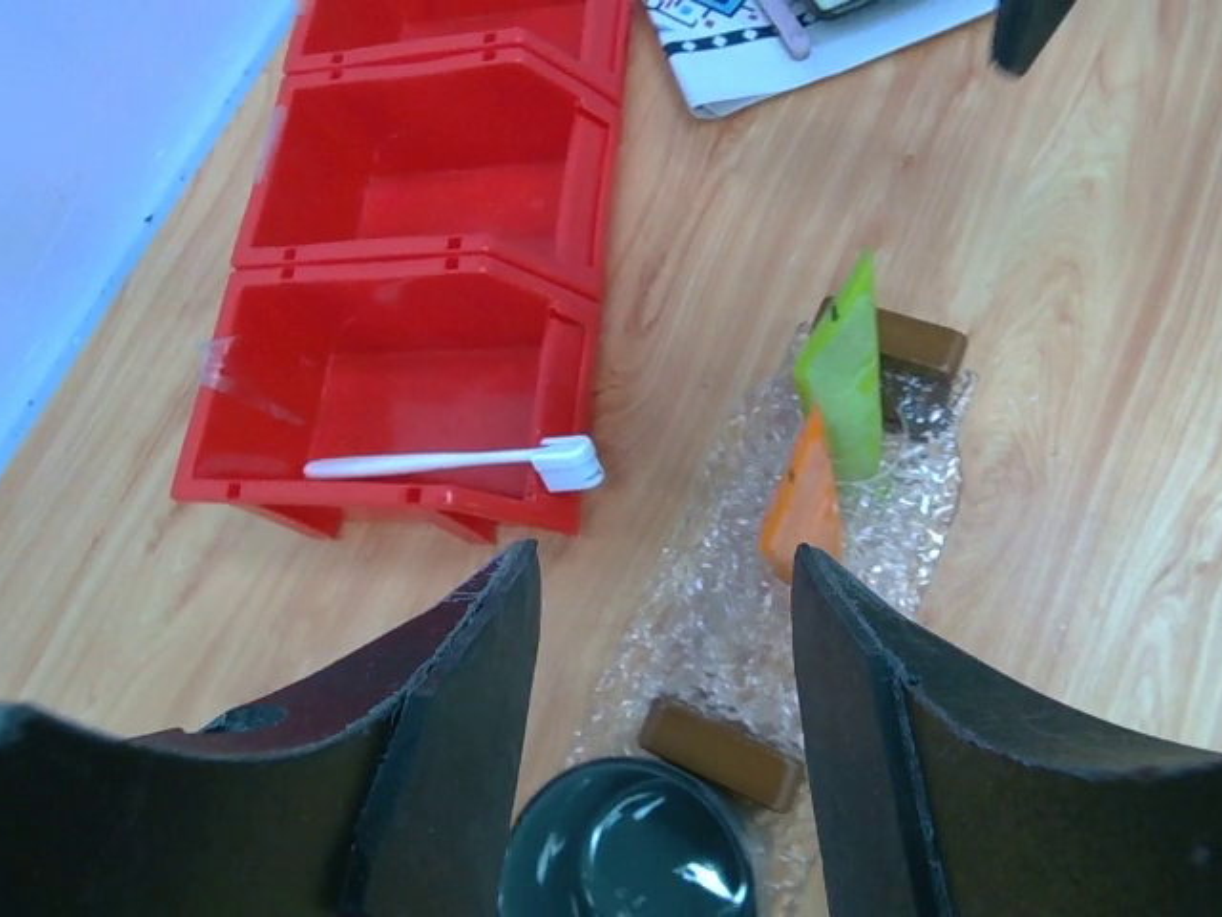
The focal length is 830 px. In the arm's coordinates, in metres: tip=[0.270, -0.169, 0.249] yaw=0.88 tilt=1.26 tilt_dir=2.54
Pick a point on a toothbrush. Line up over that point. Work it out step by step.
Toothbrush: at (564, 459)
Going straight down, the gripper lands at: (799, 689)
Error right in the picture ≈ -0.091 m
Error up in the picture ≈ 0.092 m
Picture right, in the arm's axes = (cos(yaw), sin(yaw)) = (cos(0.88), sin(0.88)) = (0.637, 0.771)
Picture up, in the arm's axes = (-sin(yaw), cos(yaw)) = (-0.771, 0.637)
Move = error right × picture right + error up × picture up = -0.091 × (0.637, 0.771) + 0.092 × (-0.771, 0.637) = (-0.129, -0.012) m
Goal = tip + move = (0.270, -0.169) + (-0.129, -0.012) = (0.141, -0.181) m
Length of the move = √((-0.129)² + (-0.012)²) = 0.130 m
Lined up before the move (within 0.02 m)? 0.130 ≥ 0.02, so no
